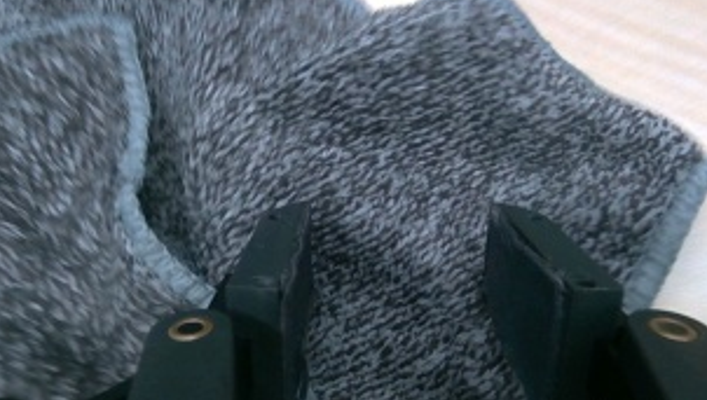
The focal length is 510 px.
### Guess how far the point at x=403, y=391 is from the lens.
3.5 inches.

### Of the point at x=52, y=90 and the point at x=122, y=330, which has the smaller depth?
The point at x=122, y=330.

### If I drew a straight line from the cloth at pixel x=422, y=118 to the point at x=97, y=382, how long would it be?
3.2 inches.

